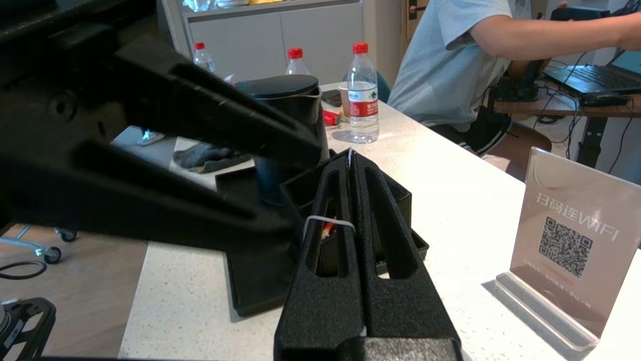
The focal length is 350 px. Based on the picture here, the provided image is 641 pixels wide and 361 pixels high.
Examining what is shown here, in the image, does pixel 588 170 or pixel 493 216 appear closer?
pixel 588 170

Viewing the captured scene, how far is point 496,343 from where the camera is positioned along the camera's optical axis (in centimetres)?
32.4

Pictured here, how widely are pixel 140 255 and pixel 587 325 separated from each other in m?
1.96

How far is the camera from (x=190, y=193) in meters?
0.09

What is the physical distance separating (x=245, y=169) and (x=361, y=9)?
5.930ft

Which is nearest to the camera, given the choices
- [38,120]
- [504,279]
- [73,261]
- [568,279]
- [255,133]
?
[38,120]

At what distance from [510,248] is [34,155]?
0.47m

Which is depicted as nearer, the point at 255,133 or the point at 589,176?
the point at 255,133

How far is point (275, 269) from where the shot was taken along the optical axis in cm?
44.2

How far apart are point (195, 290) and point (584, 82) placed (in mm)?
1217

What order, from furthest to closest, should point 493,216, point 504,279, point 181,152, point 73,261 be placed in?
point 73,261 > point 181,152 > point 493,216 > point 504,279

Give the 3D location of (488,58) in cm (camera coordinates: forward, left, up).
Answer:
(106.8, -51.9, 37.7)

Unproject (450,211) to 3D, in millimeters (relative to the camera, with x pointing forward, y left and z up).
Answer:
(513, -193, -47)

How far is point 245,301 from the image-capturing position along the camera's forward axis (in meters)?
0.40

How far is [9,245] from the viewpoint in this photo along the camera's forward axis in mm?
2045

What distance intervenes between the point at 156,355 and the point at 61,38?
0.35 meters

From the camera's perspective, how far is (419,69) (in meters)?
1.17

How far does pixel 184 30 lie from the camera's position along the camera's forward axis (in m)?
2.08

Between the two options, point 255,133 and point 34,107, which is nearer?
point 34,107

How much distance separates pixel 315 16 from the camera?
2.06 metres

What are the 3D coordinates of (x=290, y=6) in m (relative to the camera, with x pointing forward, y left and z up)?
(1.997, 0.170, 1.001)

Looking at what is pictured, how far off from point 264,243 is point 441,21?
1130 mm

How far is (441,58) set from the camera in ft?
3.63
